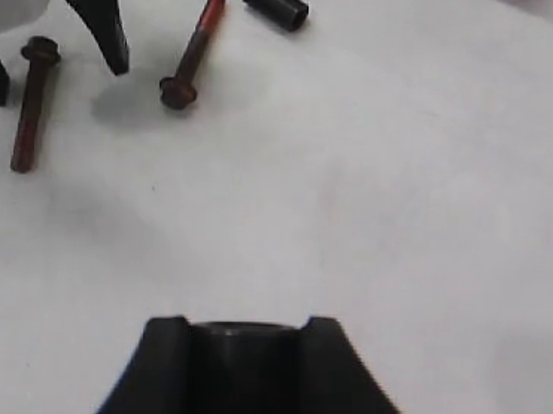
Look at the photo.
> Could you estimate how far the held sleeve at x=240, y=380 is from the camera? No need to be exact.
11 cm.
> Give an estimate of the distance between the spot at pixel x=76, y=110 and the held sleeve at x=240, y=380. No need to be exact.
27 cm.
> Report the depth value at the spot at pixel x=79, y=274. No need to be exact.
33 cm.
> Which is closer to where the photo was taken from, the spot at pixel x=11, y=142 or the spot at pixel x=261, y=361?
The spot at pixel x=261, y=361.
